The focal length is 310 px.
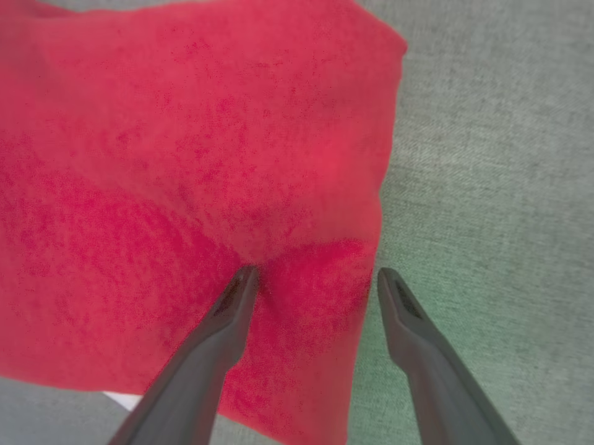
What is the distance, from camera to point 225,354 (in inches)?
3.12

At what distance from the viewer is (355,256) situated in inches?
4.02

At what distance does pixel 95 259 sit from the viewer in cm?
12.1

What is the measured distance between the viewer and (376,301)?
4.46 inches

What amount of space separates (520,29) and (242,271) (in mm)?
127

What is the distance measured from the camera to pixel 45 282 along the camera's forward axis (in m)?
0.124

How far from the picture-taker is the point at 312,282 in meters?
0.105

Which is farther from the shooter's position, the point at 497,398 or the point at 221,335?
the point at 497,398

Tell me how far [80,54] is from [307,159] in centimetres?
8.8

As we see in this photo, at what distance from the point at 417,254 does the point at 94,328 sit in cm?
12.6

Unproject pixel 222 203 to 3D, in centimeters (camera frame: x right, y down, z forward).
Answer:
(-2.5, -0.6, 10.7)

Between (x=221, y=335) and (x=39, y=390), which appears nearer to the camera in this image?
(x=221, y=335)

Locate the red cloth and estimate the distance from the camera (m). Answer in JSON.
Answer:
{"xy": [133, 186], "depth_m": 0.116}

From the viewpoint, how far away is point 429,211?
107mm

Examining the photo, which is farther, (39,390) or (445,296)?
(39,390)

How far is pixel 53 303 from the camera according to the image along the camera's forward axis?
0.124 meters

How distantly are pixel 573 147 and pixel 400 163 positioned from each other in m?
0.060

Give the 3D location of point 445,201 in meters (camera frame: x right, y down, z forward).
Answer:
(0.052, -0.007, 0.106)
